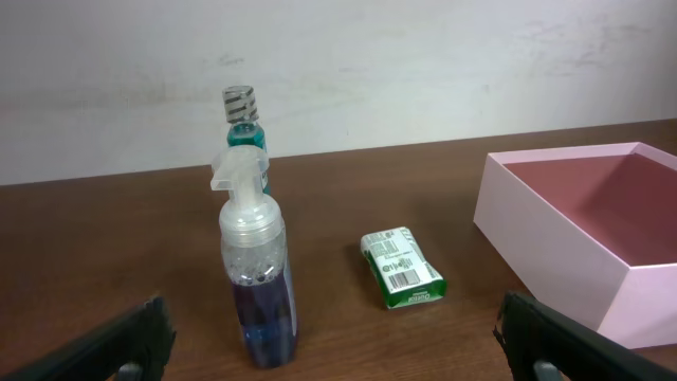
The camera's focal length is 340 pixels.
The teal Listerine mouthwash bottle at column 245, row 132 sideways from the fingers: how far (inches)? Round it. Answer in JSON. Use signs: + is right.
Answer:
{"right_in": -4}
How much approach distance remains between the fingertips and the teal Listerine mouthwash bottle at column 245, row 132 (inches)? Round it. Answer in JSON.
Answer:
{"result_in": 10}
